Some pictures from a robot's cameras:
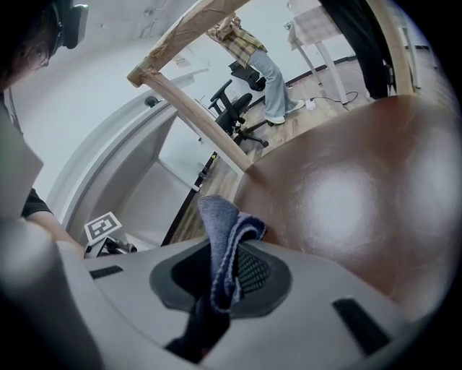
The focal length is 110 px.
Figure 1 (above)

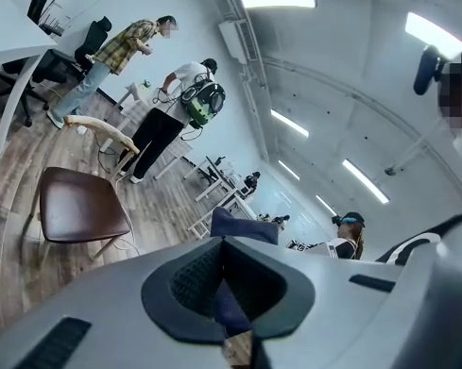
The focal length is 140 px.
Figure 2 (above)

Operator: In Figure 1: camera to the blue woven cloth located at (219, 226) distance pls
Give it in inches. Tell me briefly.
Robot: 3.5 inches or so.
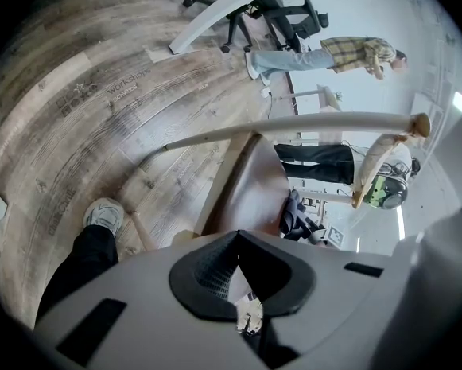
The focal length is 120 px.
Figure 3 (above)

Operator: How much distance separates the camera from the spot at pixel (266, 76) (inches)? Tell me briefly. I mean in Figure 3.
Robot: About 36.0 inches from the camera.
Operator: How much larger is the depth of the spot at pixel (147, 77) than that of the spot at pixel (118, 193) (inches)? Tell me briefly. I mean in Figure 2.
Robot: That's about 40.0 inches.
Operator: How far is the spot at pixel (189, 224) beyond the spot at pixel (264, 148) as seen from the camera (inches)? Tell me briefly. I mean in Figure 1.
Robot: Around 7.2 inches, I think.
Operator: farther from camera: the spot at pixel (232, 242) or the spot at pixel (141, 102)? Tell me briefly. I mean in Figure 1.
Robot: Probably the spot at pixel (141, 102).
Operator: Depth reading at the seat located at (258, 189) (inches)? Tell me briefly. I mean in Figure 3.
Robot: Looks like 7.7 inches.
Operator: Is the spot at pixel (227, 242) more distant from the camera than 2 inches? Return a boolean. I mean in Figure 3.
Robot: True
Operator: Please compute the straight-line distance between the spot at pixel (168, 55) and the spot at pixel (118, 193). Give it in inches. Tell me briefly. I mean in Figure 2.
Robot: Approximately 111.3 inches.
